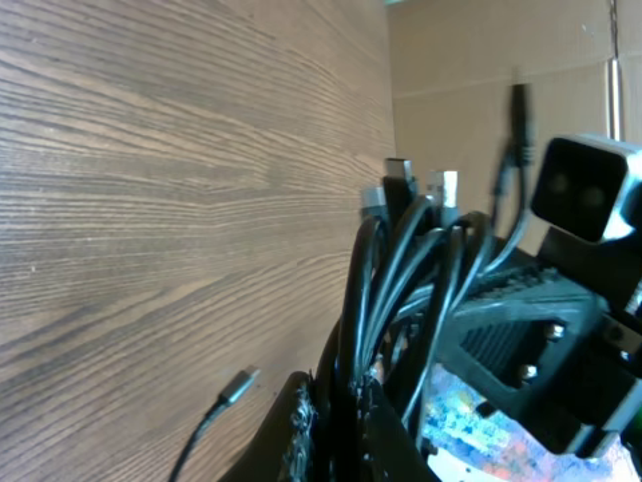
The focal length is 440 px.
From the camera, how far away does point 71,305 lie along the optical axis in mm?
301

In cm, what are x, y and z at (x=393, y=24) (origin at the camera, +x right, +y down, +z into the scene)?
(16.8, -49.6, 98.8)

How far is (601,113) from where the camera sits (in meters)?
0.814

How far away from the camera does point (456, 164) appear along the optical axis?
37.27 inches

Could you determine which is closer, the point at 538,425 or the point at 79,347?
the point at 538,425

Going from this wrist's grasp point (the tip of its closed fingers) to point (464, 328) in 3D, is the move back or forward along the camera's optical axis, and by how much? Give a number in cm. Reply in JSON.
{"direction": "forward", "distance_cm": 6.8}

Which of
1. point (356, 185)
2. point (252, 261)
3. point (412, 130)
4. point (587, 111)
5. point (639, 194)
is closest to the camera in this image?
point (639, 194)

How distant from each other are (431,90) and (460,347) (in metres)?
0.899

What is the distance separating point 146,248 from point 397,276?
0.300 metres

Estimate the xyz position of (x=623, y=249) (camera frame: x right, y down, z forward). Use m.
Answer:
(0.140, 0.004, 0.193)

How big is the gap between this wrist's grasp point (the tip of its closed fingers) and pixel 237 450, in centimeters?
40.6

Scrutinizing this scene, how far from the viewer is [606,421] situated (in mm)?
176

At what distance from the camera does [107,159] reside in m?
0.331

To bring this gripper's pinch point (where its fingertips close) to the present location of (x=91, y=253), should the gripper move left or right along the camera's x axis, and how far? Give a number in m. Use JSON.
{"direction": "left", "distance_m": 0.167}

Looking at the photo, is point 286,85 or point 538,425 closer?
point 538,425

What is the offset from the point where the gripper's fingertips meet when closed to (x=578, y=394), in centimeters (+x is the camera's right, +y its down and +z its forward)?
(11.0, 3.4, 9.0)

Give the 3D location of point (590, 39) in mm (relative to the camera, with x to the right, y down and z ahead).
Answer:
(525, -392, 815)

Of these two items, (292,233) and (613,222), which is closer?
(613,222)

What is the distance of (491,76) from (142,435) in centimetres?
90.1

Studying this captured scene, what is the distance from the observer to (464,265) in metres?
0.116

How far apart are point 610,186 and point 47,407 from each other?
342mm

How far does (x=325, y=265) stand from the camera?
65.1 cm

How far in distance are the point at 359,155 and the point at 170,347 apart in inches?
20.46

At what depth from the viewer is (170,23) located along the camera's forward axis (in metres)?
0.394

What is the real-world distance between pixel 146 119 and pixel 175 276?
134 millimetres

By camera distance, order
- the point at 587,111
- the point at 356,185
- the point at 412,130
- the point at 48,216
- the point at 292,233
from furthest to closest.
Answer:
the point at 412,130
the point at 587,111
the point at 356,185
the point at 292,233
the point at 48,216

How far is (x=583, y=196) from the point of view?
19.1 centimetres
